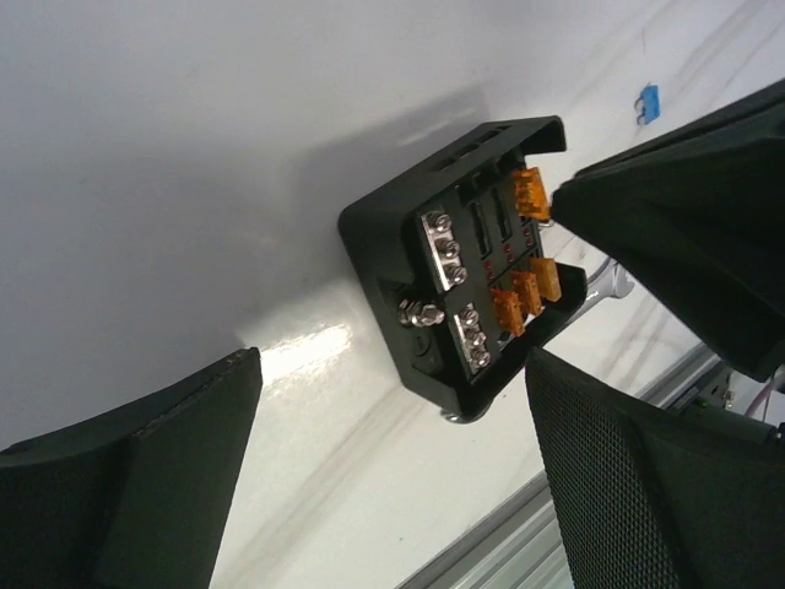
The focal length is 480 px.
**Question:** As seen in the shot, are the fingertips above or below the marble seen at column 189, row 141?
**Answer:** below

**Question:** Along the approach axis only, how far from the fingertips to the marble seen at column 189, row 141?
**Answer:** 3.2 cm

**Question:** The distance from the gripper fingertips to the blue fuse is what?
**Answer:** 23.6 cm

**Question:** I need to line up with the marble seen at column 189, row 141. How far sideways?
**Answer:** 4.8 cm left

